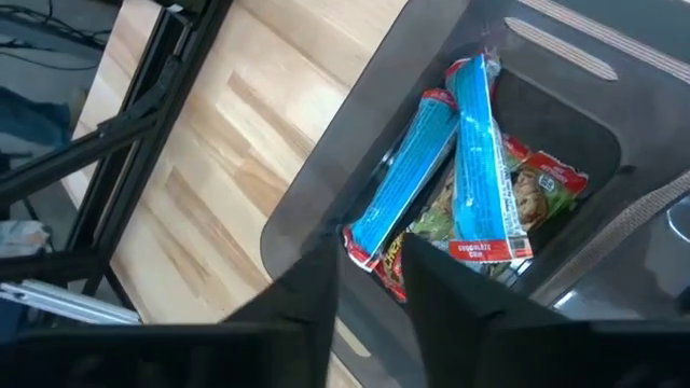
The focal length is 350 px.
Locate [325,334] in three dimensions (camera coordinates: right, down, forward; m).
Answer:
(-0.004, 0.030, 0.074)

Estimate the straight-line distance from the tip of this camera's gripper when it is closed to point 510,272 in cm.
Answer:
12.1

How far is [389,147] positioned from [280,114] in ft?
0.378

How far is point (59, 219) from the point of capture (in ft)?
7.262

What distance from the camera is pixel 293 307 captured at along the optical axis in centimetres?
6.2

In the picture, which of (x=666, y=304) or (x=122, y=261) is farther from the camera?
(x=122, y=261)

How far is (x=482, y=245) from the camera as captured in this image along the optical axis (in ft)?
0.605

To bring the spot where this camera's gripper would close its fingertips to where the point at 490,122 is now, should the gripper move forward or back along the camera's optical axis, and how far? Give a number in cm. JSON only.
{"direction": "forward", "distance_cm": 8.3}

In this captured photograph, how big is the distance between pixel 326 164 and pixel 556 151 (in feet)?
0.461

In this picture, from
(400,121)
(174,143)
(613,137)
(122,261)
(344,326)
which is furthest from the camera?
(122,261)

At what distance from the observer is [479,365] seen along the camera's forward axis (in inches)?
2.40

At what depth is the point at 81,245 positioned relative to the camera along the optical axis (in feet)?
1.476

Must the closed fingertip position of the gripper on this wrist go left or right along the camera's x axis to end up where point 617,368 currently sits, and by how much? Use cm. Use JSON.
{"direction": "right", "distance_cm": 1.8}

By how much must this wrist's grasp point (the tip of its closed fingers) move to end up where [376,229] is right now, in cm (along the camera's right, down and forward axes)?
(1.3, 0.7, 13.2)

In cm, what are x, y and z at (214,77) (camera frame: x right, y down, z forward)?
(-13.5, -12.0, 36.6)

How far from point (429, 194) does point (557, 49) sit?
0.106 m

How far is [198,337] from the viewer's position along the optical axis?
0.034 metres

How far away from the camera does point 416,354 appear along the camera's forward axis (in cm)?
25.8

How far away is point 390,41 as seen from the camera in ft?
0.620

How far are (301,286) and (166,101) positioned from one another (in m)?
0.371

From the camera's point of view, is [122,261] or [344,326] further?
[122,261]

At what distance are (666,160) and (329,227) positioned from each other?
0.677ft

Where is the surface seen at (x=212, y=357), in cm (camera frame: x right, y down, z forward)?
(-1.3, 1.6, 3.4)

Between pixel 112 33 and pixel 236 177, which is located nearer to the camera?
pixel 236 177

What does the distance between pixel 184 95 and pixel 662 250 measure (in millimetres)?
420

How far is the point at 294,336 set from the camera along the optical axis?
0.048 meters

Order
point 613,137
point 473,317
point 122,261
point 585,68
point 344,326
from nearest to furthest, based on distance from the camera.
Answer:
point 473,317 → point 585,68 → point 613,137 → point 344,326 → point 122,261
